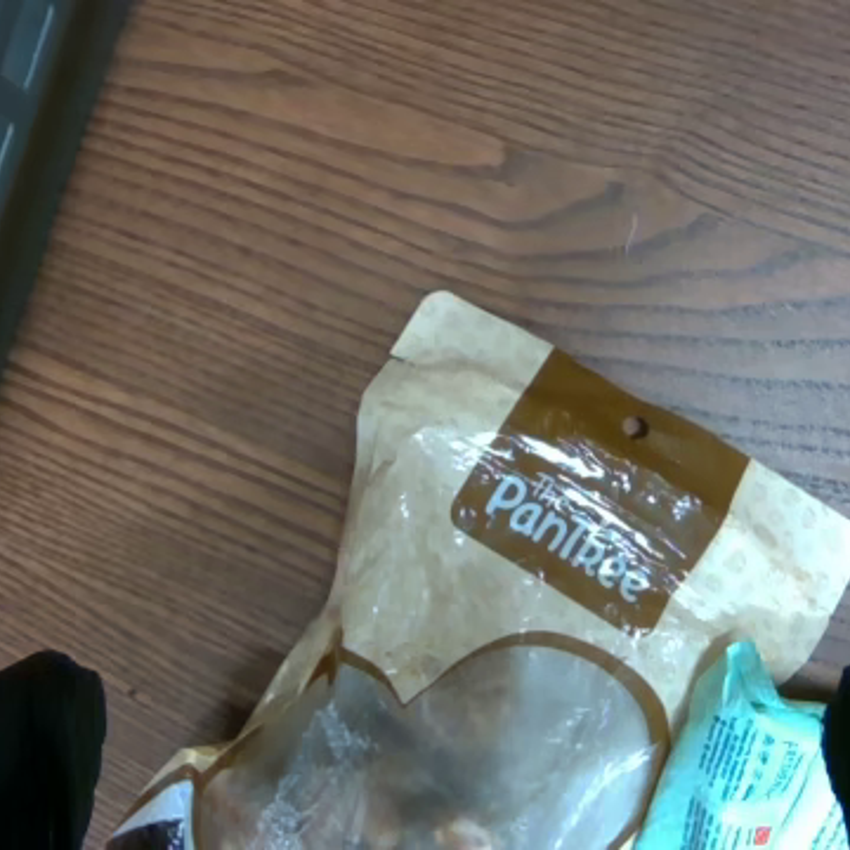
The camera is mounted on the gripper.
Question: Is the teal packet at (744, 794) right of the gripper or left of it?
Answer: right

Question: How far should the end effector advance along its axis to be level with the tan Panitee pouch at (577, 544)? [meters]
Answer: Something like 0.114 meters.

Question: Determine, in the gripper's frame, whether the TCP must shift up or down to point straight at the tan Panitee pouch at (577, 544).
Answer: It's down in the gripper's frame.

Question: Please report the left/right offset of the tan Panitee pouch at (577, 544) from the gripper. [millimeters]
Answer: 36 millimeters right or so.

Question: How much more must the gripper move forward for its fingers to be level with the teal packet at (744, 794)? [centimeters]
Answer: About 7.0 centimeters along the axis.

